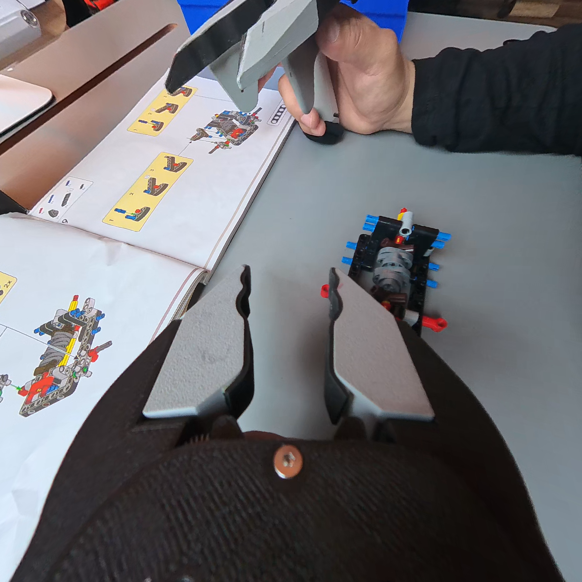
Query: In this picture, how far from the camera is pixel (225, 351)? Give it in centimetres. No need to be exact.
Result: It's roughly 8cm from the lens.
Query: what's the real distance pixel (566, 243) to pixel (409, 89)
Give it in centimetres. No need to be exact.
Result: Straight line: 19cm.
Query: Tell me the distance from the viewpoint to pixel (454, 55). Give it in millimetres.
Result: Approximately 213mm.
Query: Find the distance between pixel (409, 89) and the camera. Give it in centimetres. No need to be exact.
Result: 23cm from the camera.
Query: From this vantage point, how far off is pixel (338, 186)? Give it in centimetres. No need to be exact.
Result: The camera is 24cm from pixel (338, 186).
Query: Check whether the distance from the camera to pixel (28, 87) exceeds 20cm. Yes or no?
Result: Yes.
